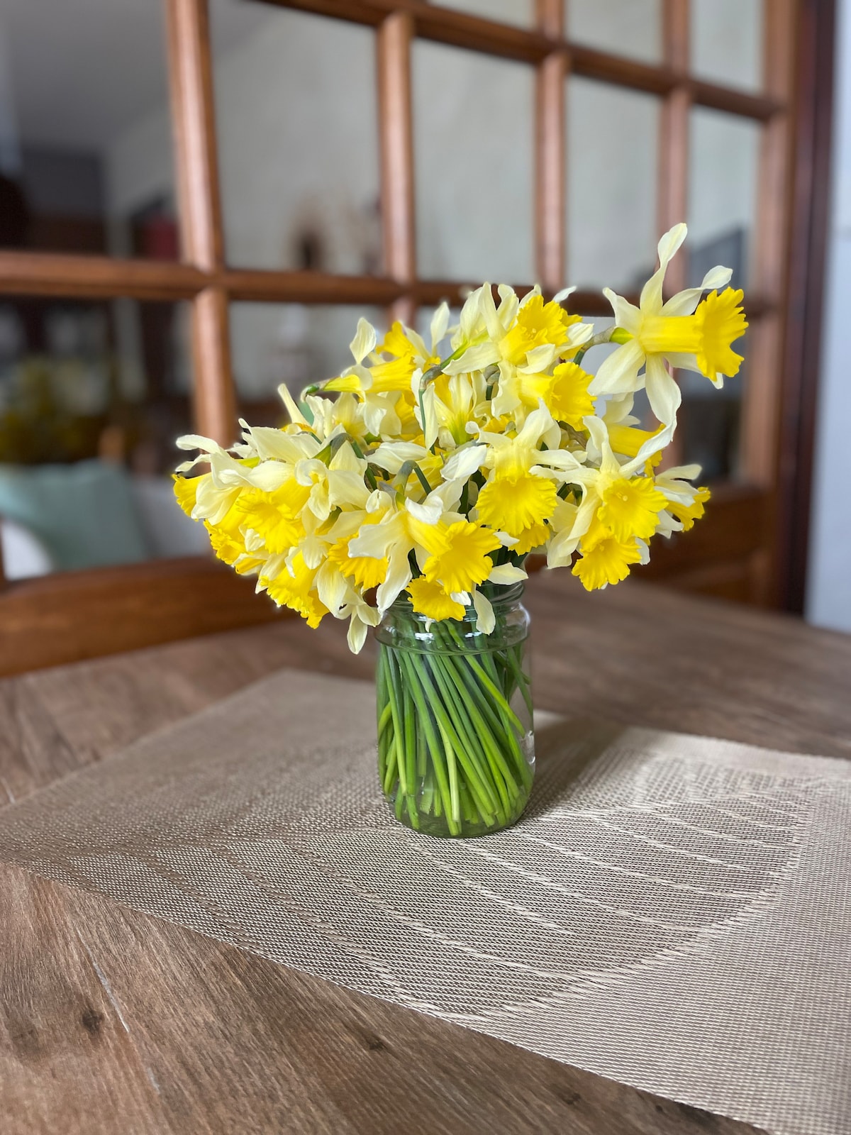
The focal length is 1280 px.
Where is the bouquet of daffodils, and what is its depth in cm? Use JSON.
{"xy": [465, 511], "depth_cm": 64.8}
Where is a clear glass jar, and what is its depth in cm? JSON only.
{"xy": [455, 718], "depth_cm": 67.0}
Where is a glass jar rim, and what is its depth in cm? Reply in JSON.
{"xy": [487, 589], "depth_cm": 67.1}
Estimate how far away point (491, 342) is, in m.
0.631
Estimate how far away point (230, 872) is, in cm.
68.2
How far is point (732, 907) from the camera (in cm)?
63.4
